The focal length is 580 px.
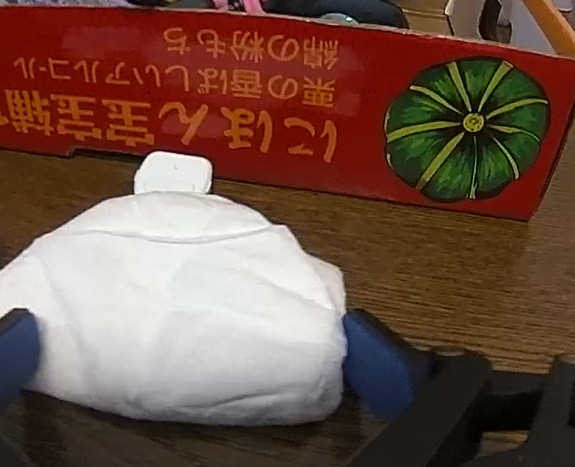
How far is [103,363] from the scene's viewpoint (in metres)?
0.121

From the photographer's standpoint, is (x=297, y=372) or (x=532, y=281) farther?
(x=532, y=281)

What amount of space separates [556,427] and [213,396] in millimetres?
74

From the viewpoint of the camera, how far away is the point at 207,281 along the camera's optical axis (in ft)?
0.432

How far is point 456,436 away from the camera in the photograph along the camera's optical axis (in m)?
0.077

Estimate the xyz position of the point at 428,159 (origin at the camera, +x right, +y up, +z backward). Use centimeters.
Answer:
(5.2, 2.6, -20.7)

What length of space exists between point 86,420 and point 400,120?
13.9cm

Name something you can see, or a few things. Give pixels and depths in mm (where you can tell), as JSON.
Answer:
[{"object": "white soft pack", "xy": [180, 307], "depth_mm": 125}, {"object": "red cardboard box", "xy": [205, 104], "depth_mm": 204}, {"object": "small white flat case", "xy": [174, 176]}]

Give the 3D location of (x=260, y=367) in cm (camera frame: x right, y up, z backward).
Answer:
(-0.5, -2.9, -12.3)

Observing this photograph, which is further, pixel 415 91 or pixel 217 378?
pixel 415 91

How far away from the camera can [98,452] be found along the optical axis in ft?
0.445

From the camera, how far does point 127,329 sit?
0.123 metres

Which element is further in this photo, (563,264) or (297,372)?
(563,264)

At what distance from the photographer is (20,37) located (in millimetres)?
192

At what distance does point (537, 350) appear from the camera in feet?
0.571

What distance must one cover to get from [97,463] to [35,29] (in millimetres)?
152

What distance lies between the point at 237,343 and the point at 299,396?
0.061 ft

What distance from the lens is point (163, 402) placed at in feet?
0.403
